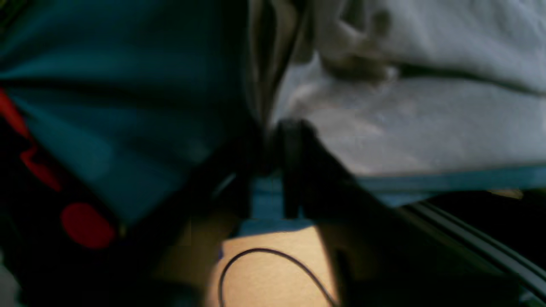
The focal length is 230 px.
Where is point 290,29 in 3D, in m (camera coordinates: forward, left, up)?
(0.105, -0.006, 0.057)

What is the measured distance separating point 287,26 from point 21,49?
110 millimetres

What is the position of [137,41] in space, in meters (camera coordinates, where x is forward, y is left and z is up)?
(0.100, 0.061, 0.050)

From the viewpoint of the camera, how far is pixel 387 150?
146 millimetres

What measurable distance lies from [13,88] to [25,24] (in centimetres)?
2.7

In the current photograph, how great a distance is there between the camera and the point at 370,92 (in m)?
0.131

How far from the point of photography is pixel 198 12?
10.3cm

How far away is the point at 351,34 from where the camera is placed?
4.45 inches

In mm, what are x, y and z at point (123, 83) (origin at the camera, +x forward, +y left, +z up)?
(104, 70, 33)

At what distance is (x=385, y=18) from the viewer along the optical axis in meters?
0.116

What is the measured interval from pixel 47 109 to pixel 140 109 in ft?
0.122

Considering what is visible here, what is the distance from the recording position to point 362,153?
0.466 feet

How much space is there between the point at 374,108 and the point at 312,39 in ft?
0.182

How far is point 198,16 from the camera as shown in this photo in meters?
0.103

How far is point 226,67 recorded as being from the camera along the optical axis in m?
0.112

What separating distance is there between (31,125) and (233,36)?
0.098 m

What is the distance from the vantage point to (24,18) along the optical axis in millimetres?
88

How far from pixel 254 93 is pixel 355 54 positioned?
2.21 inches
